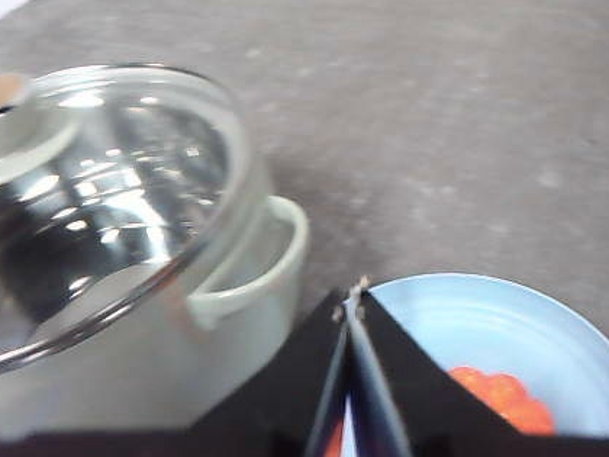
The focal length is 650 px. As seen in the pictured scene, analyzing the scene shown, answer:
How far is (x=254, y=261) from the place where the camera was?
1.089 feet

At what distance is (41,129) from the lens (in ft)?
1.09

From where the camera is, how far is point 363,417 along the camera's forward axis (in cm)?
10.6

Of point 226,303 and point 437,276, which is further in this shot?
point 437,276

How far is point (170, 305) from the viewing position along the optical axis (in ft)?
0.98

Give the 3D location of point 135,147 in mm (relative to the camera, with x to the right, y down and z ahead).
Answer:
(-113, -55, 444)

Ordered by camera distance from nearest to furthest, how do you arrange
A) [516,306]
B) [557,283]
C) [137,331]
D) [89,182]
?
[137,331]
[516,306]
[557,283]
[89,182]

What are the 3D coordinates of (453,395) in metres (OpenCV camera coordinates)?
(0.020, 0.022, 0.089)

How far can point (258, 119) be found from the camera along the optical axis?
618 millimetres

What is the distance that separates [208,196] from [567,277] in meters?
0.24

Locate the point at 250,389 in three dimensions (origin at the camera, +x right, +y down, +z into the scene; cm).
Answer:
(-0.7, 2.2, 9.1)

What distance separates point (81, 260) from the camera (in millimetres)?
471

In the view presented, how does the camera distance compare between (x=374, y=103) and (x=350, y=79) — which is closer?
(x=374, y=103)

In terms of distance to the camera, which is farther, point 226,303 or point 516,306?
point 516,306

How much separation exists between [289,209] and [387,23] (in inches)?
17.64

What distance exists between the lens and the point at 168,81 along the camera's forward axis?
414 millimetres

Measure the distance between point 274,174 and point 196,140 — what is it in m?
0.14

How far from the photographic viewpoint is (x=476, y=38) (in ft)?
2.12

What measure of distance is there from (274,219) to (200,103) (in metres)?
0.11

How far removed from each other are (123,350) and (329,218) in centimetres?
23.5

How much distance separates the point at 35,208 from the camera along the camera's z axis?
44.4cm

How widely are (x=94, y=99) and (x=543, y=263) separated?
1.023ft

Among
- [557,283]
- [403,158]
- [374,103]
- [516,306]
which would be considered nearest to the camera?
[516,306]
